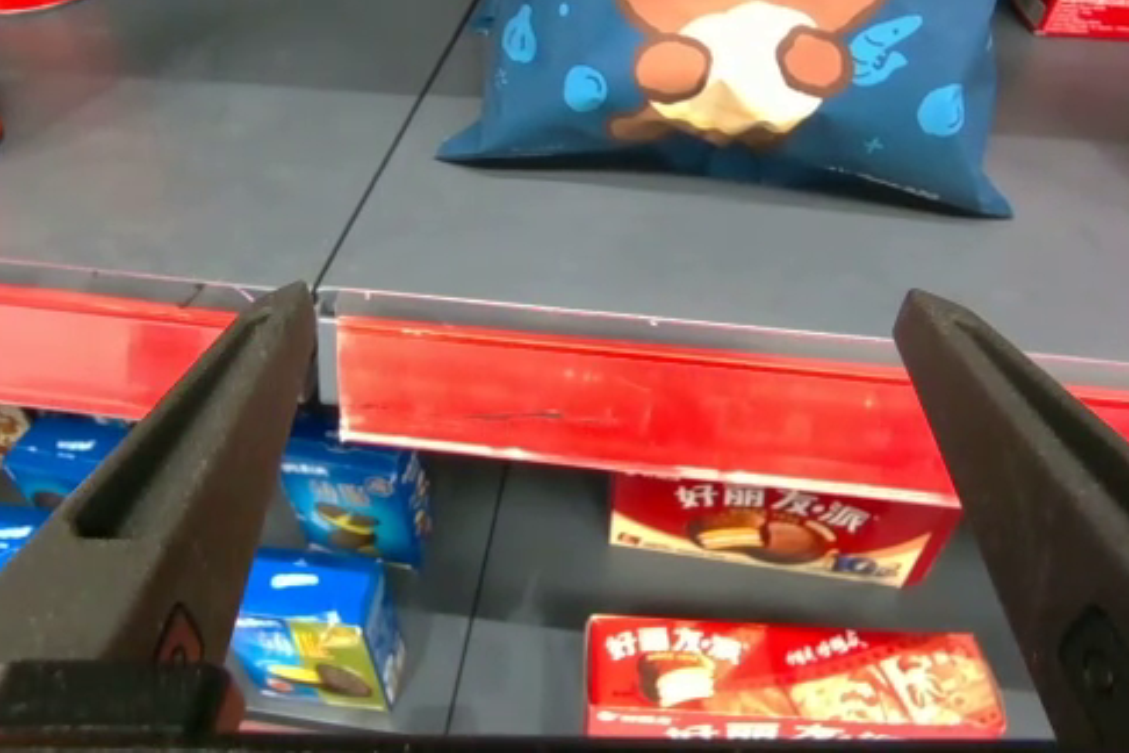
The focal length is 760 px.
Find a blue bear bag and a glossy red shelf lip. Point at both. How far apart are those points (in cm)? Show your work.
Blue bear bag: at (742, 47), depth ≈ 25.7 cm
Glossy red shelf lip: at (36, 347), depth ≈ 25.0 cm
Offset across the image ≈ 25.6 cm
Depth offset = 25.7 - 25.0 = 0.7 cm
Straight-line distance = √(offset across the image² + depth offset²) = √(25.6² + 0.7²) = 25.6 cm
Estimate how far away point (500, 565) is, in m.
0.650
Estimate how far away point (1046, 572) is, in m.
0.084
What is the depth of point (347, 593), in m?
0.506
